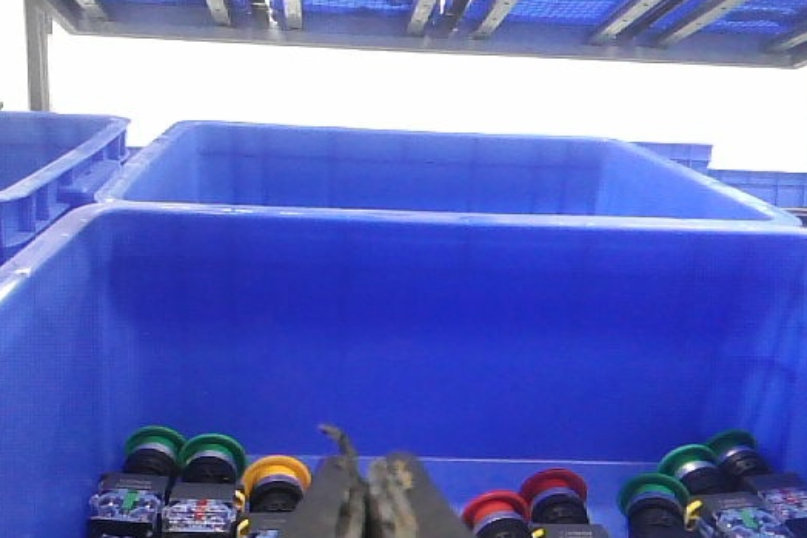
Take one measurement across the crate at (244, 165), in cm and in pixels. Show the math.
Physical size ≈ 41.7 cm
Edge pixels: (131, 160), (716, 185)
Size in the image = √((716 - 131)² + (185 - 160)²) = 586 px
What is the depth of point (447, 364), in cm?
45.4
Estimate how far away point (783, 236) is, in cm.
42.9
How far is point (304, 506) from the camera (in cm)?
10.5
